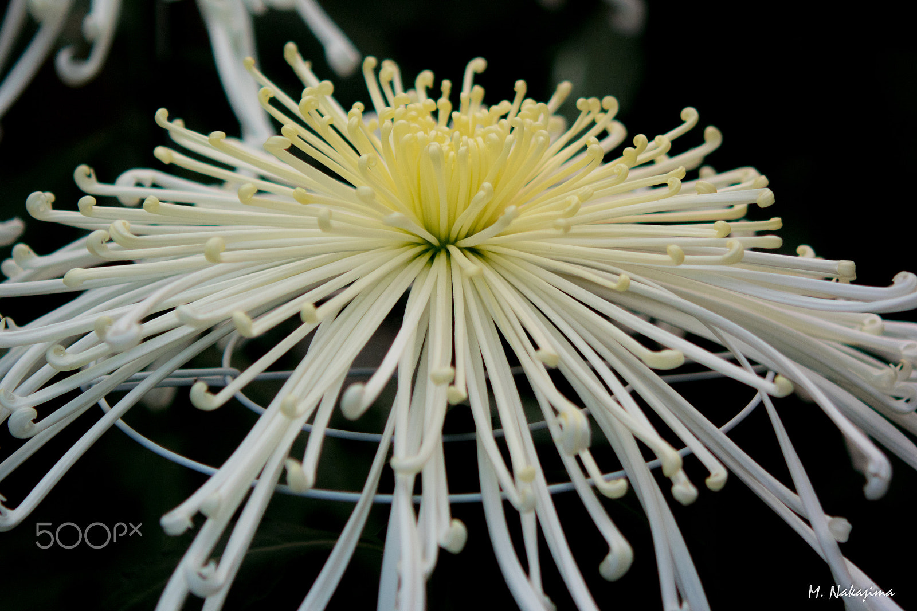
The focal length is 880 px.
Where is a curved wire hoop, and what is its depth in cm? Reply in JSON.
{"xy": [373, 438], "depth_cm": 16.4}
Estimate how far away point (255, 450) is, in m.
0.141
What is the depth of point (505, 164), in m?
0.178
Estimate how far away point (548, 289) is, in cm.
16.3
